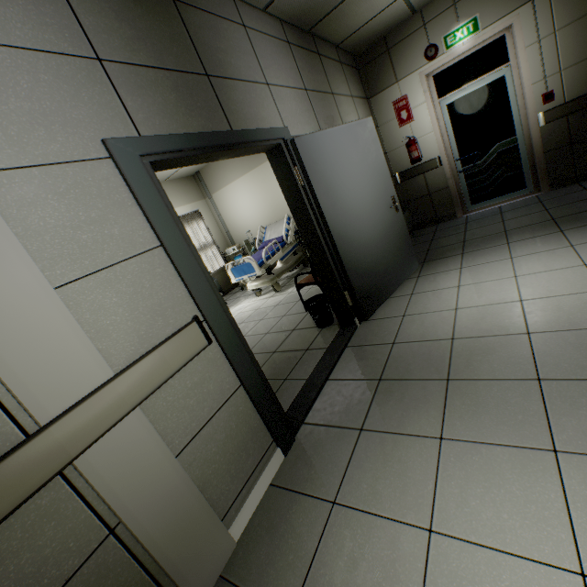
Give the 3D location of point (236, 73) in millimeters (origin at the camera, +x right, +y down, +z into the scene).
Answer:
(-472, -1810, 2418)

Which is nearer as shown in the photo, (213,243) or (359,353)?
(359,353)

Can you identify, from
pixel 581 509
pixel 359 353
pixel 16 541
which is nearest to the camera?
pixel 16 541

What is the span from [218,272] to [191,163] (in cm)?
635

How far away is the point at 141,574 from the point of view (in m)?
1.28

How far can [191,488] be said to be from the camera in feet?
4.89

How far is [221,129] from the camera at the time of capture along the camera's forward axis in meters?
2.17

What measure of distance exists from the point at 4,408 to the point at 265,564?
138 cm

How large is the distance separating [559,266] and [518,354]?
53.9 inches

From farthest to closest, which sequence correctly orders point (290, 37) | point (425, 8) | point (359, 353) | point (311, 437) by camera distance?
point (425, 8)
point (290, 37)
point (359, 353)
point (311, 437)

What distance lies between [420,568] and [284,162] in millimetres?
2951

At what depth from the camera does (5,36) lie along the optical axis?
124 centimetres

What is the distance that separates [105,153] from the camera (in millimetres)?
1479

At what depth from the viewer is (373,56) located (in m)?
5.04

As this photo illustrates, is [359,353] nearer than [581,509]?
No

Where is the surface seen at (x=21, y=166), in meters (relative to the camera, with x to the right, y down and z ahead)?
(-1.12, -0.52, 1.20)

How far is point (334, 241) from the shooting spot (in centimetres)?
304

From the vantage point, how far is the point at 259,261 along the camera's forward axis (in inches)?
227

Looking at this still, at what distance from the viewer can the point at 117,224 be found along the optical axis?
4.81 ft

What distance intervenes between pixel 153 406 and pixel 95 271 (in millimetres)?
699

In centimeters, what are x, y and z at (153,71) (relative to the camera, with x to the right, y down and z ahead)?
(-85, -135, 179)

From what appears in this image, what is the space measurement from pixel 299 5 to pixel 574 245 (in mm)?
3744

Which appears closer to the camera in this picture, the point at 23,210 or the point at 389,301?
the point at 23,210
